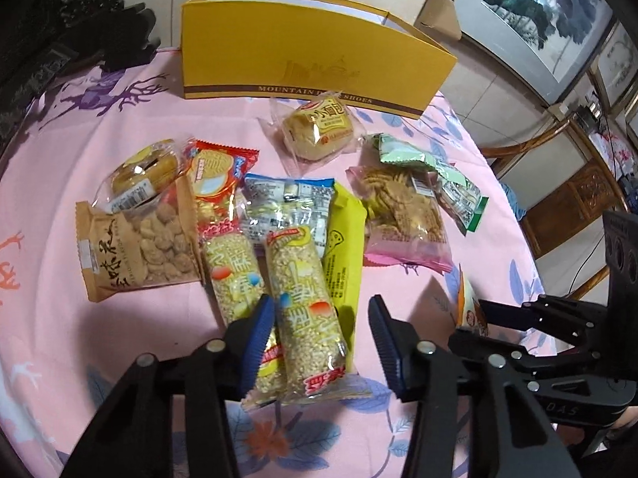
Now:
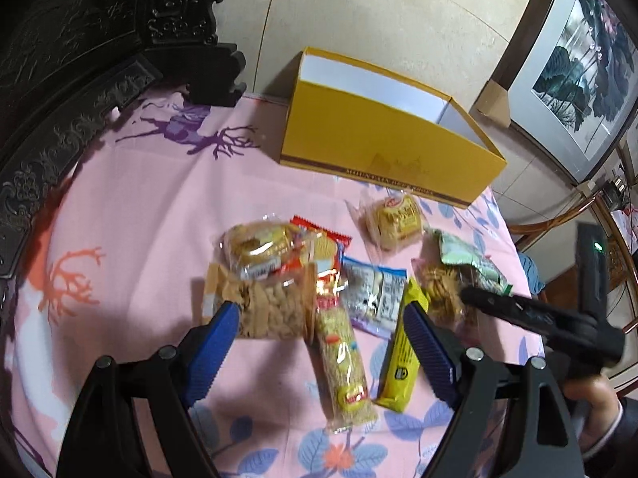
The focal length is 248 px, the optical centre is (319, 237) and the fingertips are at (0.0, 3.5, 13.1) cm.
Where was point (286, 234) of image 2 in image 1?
[161, 153]
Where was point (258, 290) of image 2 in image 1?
[121, 220]
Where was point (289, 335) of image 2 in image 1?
[177, 276]
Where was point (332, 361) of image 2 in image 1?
[226, 304]
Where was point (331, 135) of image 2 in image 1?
[230, 50]
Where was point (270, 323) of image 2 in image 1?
[147, 262]
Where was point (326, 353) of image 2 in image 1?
[218, 294]
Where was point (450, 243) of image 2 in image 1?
[393, 142]
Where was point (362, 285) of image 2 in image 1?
[266, 201]
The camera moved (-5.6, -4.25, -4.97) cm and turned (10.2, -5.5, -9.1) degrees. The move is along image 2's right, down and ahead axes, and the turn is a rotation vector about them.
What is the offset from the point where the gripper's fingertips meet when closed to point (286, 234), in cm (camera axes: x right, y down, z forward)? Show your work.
Match in image 1: (161, 153)
Lens distortion: too large to triangulate
Depth by eye ≈ 18.9 cm
Right of the camera = (x − centre x) × depth ÷ focal length = (286 − 319) × 18.9 ÷ 248 = -2.5 cm
Down from the camera = (y − centre y) × depth ÷ focal length = (234 − 237) × 18.9 ÷ 248 = -0.2 cm
From the fingertips = (right, down, depth) − fingertips = (-2.5, -0.2, 18.9) − (0.0, 3.5, 13.1) = (-2.5, -3.7, 5.8) cm
Would closing now pinch that exact spot? no
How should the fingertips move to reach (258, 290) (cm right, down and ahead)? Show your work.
Match in image 1: (121, 220)
Lens distortion: too large to triangulate
Depth by eye ≈ 16.6 cm
Right of the camera ≈ -4.2 cm
Down from the camera ≈ 3.7 cm
From the fingertips = (right, down, depth) − fingertips = (-4.2, 3.7, 16.6) − (0.0, 3.5, 13.1) = (-4.2, 0.2, 3.5) cm
Would closing now pinch that exact spot? no
